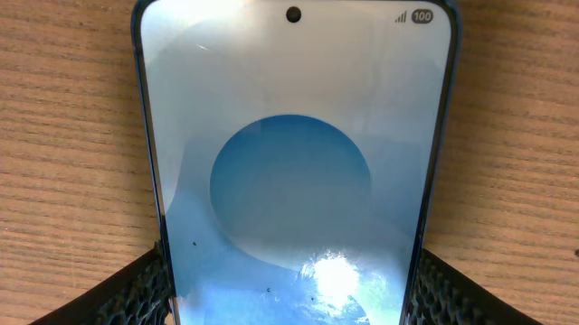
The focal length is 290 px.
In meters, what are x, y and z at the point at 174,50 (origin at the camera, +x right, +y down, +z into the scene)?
(-0.028, -0.027, 0.069)

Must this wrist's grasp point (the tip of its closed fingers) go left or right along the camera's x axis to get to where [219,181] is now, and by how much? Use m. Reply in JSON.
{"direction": "left", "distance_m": 0.019}

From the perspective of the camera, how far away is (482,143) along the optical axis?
0.083 metres

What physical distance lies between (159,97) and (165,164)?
0.018 meters

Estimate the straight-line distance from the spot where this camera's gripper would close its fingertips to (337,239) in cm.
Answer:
2.1

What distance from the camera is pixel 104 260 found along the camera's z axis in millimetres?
97

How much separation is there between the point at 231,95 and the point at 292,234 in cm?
4.2

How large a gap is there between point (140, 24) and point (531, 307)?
0.148m

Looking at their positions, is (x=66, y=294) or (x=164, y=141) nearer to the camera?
(x=164, y=141)

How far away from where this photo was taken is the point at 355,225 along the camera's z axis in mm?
83

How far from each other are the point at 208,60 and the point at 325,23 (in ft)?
0.093

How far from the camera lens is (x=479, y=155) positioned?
8.4 centimetres

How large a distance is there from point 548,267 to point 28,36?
0.168m

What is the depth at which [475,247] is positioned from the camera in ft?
0.308

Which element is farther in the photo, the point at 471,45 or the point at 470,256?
the point at 470,256

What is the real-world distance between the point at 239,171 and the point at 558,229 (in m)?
0.101

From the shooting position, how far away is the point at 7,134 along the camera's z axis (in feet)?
0.274

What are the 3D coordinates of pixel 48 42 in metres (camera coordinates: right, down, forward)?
(-0.063, -0.031, 0.076)

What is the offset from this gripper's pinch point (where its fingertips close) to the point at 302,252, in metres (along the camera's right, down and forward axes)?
(0.004, -0.007, -0.009)

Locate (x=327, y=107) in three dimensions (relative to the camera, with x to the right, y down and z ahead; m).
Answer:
(0.009, -0.014, 0.073)

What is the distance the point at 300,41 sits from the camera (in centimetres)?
6.8

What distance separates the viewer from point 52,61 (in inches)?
3.03

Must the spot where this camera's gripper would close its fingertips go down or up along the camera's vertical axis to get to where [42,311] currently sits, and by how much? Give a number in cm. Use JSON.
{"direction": "down", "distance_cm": 1.9}

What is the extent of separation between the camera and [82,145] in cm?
8.4
